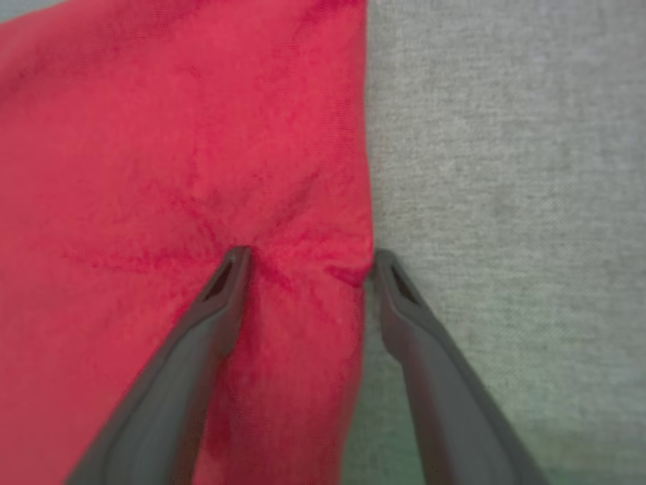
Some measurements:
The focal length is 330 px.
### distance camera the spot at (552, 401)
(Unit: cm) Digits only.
8.3

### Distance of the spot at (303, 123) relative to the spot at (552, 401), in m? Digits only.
0.101

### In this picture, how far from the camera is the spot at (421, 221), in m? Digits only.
0.092

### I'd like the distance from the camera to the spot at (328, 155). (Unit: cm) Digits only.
9.7

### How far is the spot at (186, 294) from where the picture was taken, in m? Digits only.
0.105

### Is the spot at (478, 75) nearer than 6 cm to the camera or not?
Nope.

